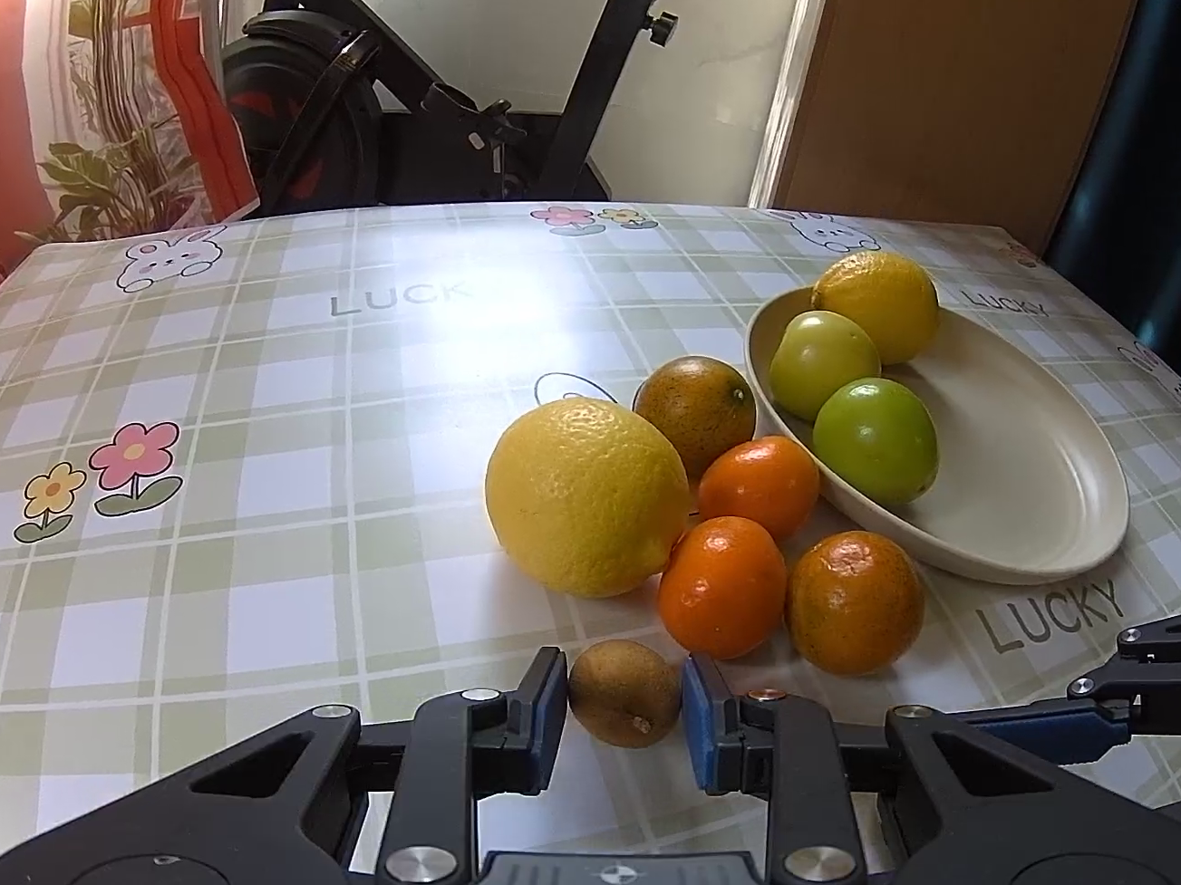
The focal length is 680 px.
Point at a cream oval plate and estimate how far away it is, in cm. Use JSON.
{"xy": [1024, 474], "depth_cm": 27.5}
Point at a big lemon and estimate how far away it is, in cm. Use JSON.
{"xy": [589, 496], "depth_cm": 17.1}
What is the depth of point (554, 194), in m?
0.983
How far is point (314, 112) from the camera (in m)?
0.874
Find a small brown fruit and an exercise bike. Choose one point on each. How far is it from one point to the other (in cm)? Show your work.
Small brown fruit: pixel (625, 693), depth ≈ 14.5 cm
Exercise bike: pixel (395, 56), depth ≈ 83.9 cm
Offset across the image ≈ 81.3 cm
Depth offset = 83.9 − 14.5 = 69.4 cm
Total distance = √(offset across the image² + depth offset²) = √(81.3² + 69.4²) = 106.9 cm
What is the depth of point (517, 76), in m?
1.095
